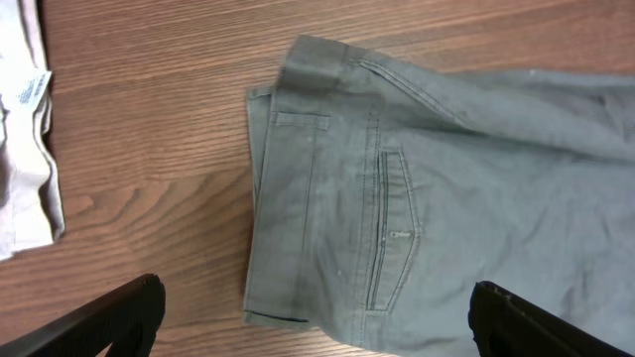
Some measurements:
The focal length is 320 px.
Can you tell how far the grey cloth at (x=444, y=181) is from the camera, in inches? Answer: about 11.1 inches
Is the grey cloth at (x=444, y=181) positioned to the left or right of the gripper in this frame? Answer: right
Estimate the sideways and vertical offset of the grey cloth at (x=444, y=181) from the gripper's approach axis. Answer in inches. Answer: 4.3 inches right, 2.1 inches down
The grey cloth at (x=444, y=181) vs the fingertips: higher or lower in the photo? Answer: higher
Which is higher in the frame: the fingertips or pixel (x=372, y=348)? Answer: the fingertips
